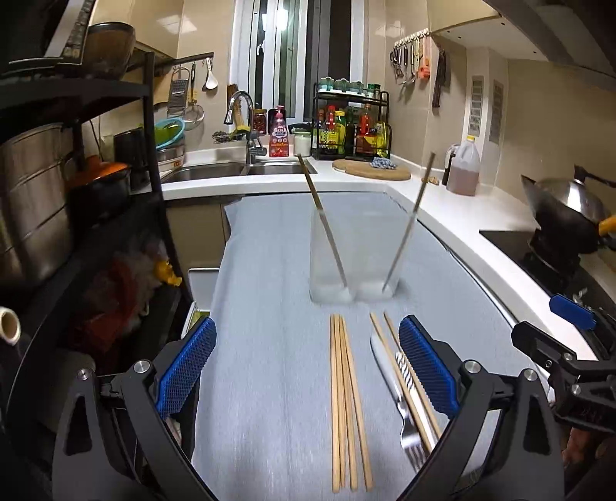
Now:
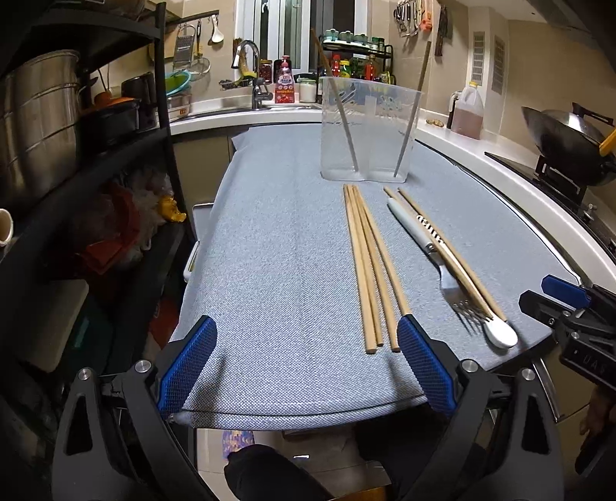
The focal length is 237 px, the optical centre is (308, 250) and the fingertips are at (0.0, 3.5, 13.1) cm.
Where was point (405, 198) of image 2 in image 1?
[389, 327]
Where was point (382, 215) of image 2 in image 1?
[364, 356]
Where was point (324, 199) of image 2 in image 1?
[311, 340]
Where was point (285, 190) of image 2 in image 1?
[275, 325]
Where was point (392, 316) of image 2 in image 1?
[354, 467]
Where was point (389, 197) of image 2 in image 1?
[373, 330]
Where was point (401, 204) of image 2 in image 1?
[383, 341]
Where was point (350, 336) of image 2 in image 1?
[322, 480]
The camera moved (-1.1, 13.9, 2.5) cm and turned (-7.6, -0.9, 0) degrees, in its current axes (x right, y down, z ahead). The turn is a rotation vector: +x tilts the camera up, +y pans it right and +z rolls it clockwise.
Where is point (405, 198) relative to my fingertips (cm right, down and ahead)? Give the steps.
Match in image 1: (389, 327)
Lens distortion: too large to triangulate
Estimated depth ≈ 30.3 cm
Right of the camera ≈ 13.4 cm
Down from the camera ≈ -7.2 cm
From the fingertips = (right, down, depth) - fingertips = (13.4, -7.2, 30.3) - (0.0, 3.5, 13.1) = (13.4, -10.7, 17.2) cm
Between the fingers? no
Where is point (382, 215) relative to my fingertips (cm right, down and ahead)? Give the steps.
Match in image 1: (364, 356)
Lens distortion: too large to triangulate
Estimated depth ≈ 26.5 cm
Right of the camera ≈ 8.6 cm
Down from the camera ≈ -4.1 cm
From the fingertips = (right, down, depth) - fingertips = (8.6, -4.1, 26.5) - (0.0, 3.5, 13.1) = (8.6, -7.6, 13.4) cm
Between the fingers? no
